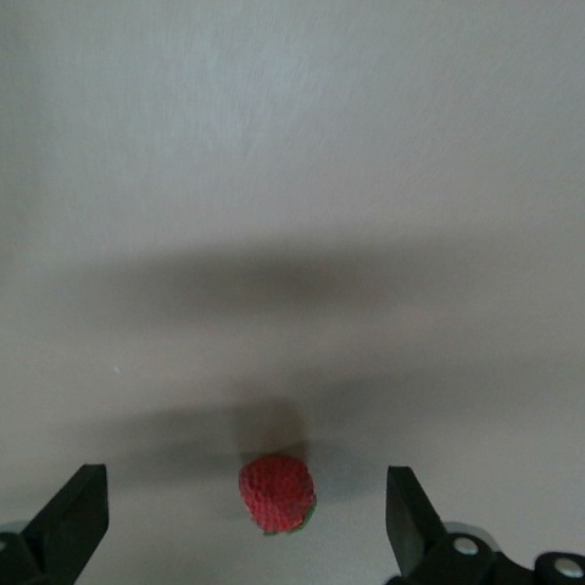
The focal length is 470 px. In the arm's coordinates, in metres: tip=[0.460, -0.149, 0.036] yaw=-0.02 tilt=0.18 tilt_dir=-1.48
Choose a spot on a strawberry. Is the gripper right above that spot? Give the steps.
Strawberry: pixel (276, 484)
Spot straight below the gripper: (252, 413)
Error right in the picture ≈ 0.009 m
Error up in the picture ≈ -0.023 m
Picture right, in the arm's axes = (cos(yaw), sin(yaw)) = (cos(-0.02), sin(-0.02)) = (1.000, -0.020)
Picture up, in the arm's axes = (-sin(yaw), cos(yaw)) = (0.020, 1.000)
Move = error right × picture right + error up × picture up = 0.009 × (1.000, -0.020) + (-0.023) × (0.020, 1.000) = (0.009, -0.023) m
Target = tip + move = (0.460, -0.149) + (0.009, -0.023) = (0.469, -0.172) m
Distance to move = √(0.009² + (-0.023)²) = 0.025 m
Lined up (within 0.02 m)? 0.025 ≥ 0.02, so no
